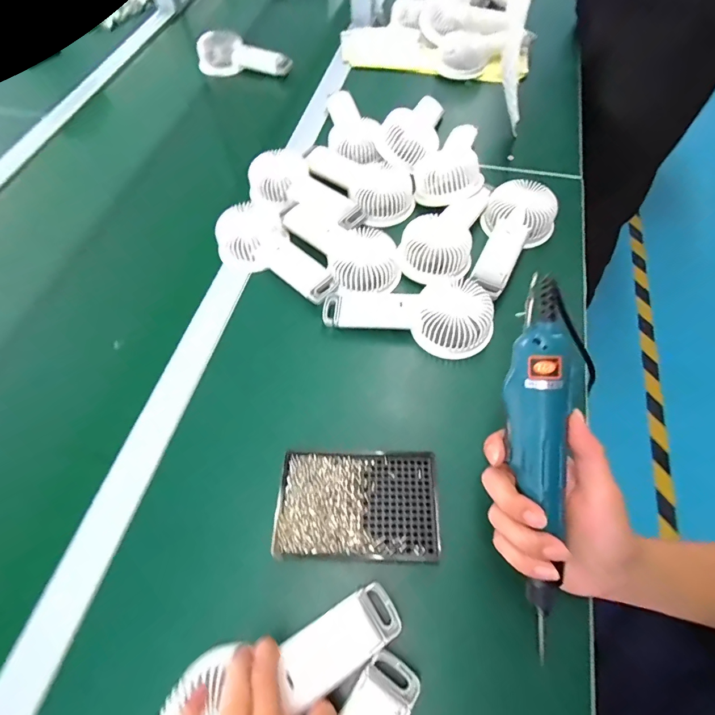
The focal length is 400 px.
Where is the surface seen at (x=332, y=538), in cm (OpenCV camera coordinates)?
(-2.1, 15.1, 33.6)

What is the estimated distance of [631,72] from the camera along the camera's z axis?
26.84 inches

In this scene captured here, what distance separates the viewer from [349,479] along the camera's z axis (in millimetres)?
361

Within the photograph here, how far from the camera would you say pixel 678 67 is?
2.120ft

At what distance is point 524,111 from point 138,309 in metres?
0.637

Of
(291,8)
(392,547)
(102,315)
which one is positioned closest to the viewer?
(392,547)

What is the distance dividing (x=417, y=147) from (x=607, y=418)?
959 millimetres

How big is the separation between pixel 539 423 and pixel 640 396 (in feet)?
3.549

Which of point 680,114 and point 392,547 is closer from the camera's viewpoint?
point 392,547

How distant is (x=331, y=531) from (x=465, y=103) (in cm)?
69.0

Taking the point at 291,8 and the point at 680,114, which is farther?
the point at 291,8

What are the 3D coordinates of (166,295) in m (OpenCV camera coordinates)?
(-0.244, -0.079, 0.514)

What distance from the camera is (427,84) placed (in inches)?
27.68

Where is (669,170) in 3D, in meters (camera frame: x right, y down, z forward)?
(1.261, -0.756, 1.626)

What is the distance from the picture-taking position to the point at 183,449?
17.28 inches

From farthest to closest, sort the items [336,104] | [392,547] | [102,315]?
[336,104], [102,315], [392,547]

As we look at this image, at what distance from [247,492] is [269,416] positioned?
0.097 metres

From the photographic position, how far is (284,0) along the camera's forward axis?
4.955 feet

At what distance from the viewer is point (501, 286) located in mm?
451

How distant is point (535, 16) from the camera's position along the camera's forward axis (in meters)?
0.700

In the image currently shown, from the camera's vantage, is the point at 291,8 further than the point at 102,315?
Yes

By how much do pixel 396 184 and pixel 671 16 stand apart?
0.499m

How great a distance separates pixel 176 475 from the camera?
42.1 cm
